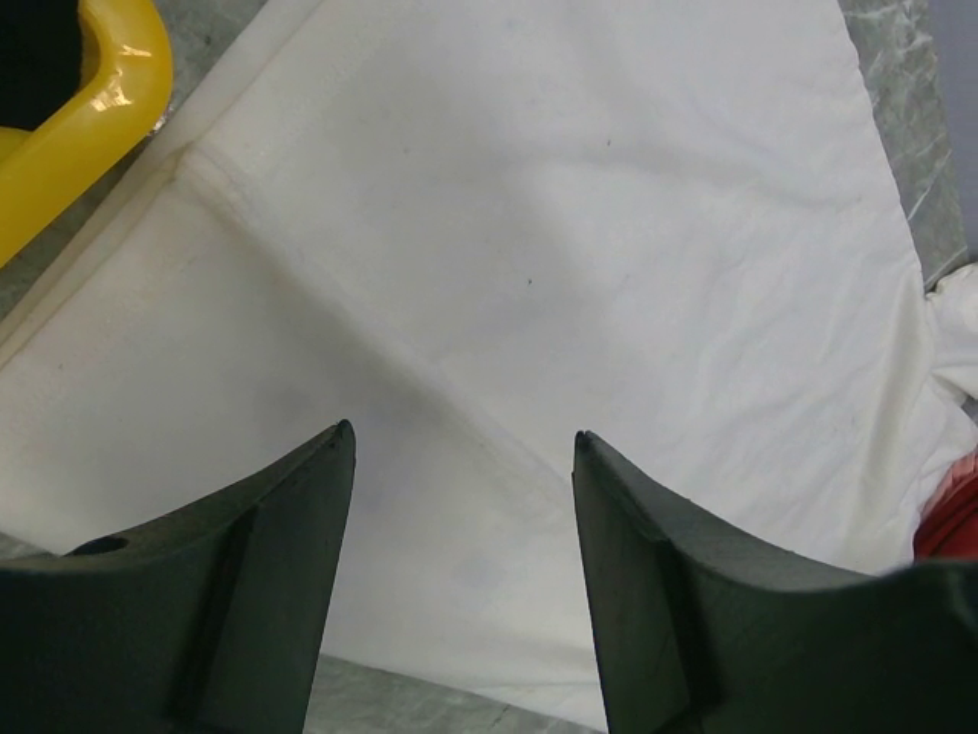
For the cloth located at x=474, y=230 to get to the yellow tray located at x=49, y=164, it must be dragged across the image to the left.
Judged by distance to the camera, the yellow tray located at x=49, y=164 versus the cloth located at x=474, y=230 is closer.
